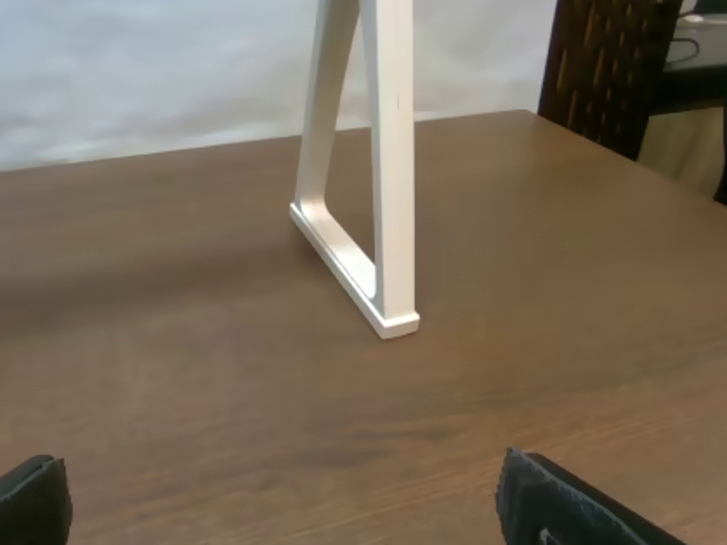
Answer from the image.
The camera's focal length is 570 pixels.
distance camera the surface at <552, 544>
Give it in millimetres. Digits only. 83
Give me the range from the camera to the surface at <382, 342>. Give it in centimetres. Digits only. 36.3
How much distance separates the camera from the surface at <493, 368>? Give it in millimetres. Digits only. 353
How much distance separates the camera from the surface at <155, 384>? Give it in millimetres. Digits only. 314
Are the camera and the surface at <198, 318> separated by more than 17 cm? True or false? true
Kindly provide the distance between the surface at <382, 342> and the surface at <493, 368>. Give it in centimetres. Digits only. 6.8
